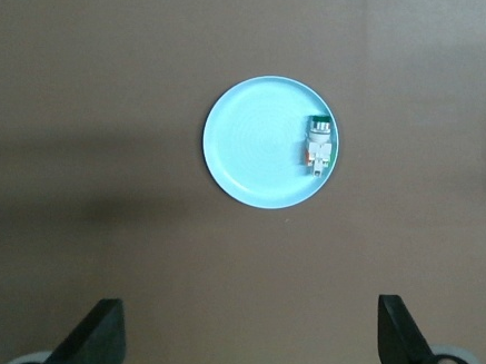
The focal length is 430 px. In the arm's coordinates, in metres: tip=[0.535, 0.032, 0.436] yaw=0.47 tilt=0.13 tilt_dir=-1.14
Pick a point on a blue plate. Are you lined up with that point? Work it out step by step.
Blue plate: at (256, 127)
Going straight down, the gripper lands at: (274, 118)
Offset right in the picture: about -0.025 m
Offset up in the picture: about -0.011 m
Picture right, in the arm's axes = (cos(yaw), sin(yaw)) = (cos(0.47), sin(0.47)) = (0.892, 0.453)
Picture up, in the arm's axes = (-sin(yaw), cos(yaw)) = (-0.453, 0.892)
Move = offset right * picture right + offset up * picture up = -0.025 * (0.892, 0.453) + (-0.011) * (-0.453, 0.892) = (-0.017, -0.021) m
Goal = tip + move = (0.535, 0.032) + (-0.017, -0.021) = (0.518, 0.011) m
Distance to move = sqrt((-0.017)^2 + (-0.021)^2) = 0.027 m
Lined up (within 0.02 m)? 0.027 >= 0.02, so no
